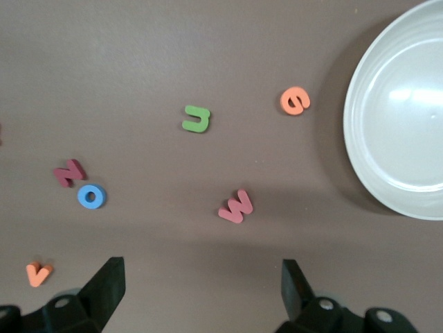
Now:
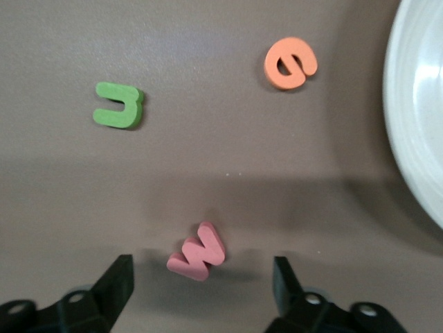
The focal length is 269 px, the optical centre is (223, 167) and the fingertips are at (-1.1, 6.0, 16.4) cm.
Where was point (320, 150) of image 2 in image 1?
[310, 149]
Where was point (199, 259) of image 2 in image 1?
[238, 210]
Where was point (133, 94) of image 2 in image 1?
[207, 113]
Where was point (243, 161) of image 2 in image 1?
[265, 154]
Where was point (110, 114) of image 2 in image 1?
[192, 124]
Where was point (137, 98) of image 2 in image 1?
[209, 115]
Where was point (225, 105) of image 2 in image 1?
[257, 121]
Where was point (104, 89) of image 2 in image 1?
[189, 110]
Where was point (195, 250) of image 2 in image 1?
[235, 204]
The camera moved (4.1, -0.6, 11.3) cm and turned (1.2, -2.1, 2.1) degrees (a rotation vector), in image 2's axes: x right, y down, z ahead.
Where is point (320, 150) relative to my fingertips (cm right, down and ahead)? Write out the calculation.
Same point in image 1: (310, 149)
Lens distortion: small
Corrected for the turn = (310, 149) rotated by (-1.2, 2.1, -2.1) degrees = (320, 151)
Disparity in y = 151 - 150 = 1 px, too small to triangulate
Depth ≈ 15.2 cm
Right of the camera = (x - centre x) × depth / focal length = (320 - 223) × 15.2 / 269 = 5.5 cm
Down from the camera = (y - centre y) × depth / focal length = (150 - 167) × 15.2 / 269 = -1.0 cm
From the fingertips = (right, down, depth) - fingertips = (5.5, -1.0, 15.2) - (-1.1, 6.0, 16.4) = (6.6, -7.0, -1.2) cm
Between the fingers? no
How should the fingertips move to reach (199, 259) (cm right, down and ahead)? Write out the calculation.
Same point in image 1: (238, 210)
Lens distortion: small
Corrected for the turn = (238, 210) rotated by (-1.2, 2.1, -2.1) degrees = (250, 215)
Disparity in x = 250 - 199 = 51 px
Pixels from centre = 250 - 223 = 27 px
Depth = (focal length × move right - pixels from centre × move ahead) / disparity = (269 × 4.1 - 27 × 11.3) / 51 = (1102.9 - 305.1) / 51 = 797.8 / 51 = 15.6 cm
Right of the camera = (x - centre x) × depth / focal length = (199 - 223) × 15.6 / 269 = -1.4 cm
Down from the camera = (y - centre y) × depth / focal length = (259 - 167) × 15.6 / 269 = 5.3 cm
From the fingertips = (right, down, depth) - fingertips = (-1.4, 5.3, 15.6) - (-1.1, 6.0, 16.4) = (-0.3, -0.7, -0.8) cm
Between the fingers? yes
